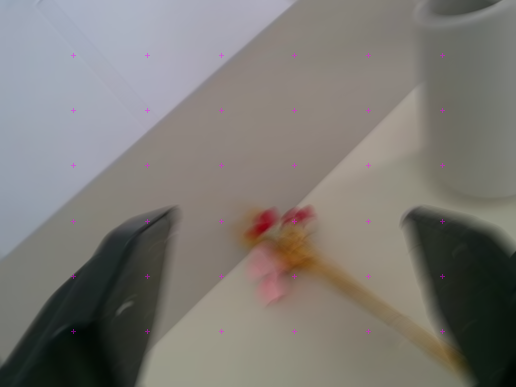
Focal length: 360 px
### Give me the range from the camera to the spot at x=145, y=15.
Close to 56.7 cm.

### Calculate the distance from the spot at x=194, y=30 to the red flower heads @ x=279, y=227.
My estimate is 45.3 cm.

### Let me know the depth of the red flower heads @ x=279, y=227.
32.3 cm or so.

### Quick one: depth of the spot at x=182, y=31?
60.8 cm or so.

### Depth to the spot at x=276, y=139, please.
Somewhere near 45.4 cm.

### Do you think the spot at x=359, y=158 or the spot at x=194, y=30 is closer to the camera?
That's the spot at x=359, y=158.

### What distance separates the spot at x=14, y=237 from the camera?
Maybe 60.2 cm.

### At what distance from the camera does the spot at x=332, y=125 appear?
Roughly 41.5 cm.

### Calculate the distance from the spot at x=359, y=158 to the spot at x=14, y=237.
59.1 cm

